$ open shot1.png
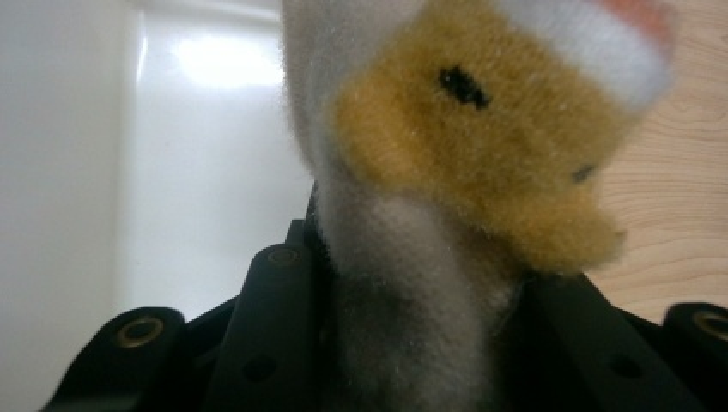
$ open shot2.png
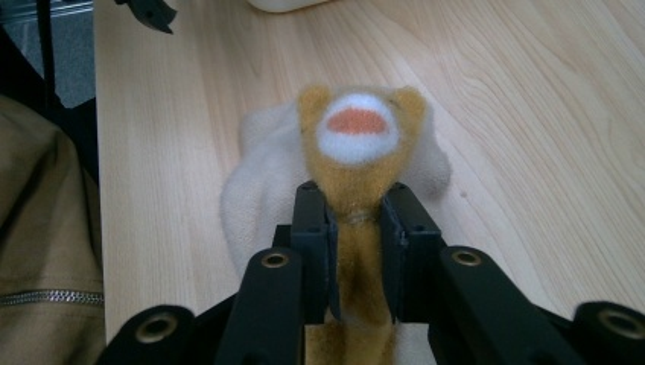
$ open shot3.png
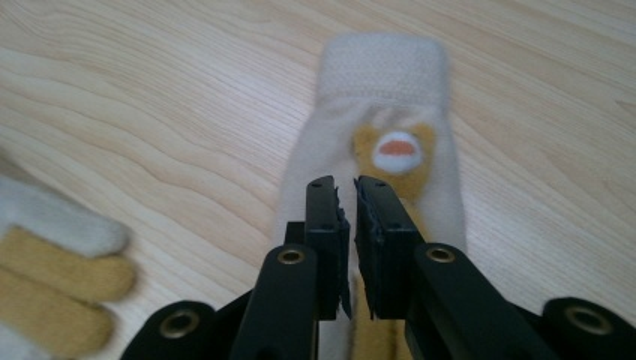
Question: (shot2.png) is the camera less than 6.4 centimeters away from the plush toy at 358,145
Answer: no

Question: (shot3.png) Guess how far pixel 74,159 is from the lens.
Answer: Along the camera's viewing axis, pixel 74,159 is 18.6 centimeters out.

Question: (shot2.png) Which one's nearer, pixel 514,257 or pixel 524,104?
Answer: Depth-wise, of pixel 514,257 and pixel 524,104, the nearer is pixel 514,257.

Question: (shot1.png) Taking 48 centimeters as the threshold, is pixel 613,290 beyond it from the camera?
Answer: no

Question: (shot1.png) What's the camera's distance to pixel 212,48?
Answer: Pixel 212,48 sits 21.3 centimeters from the camera.

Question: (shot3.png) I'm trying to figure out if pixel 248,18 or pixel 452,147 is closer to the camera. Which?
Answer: Looking at pixel 248,18 and pixel 452,147, what sits nearer the lens is pixel 452,147.

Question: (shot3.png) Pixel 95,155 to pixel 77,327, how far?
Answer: Pixel 95,155 and pixel 77,327 sit about 9.3 centimeters from each other.

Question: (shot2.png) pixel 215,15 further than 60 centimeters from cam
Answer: no

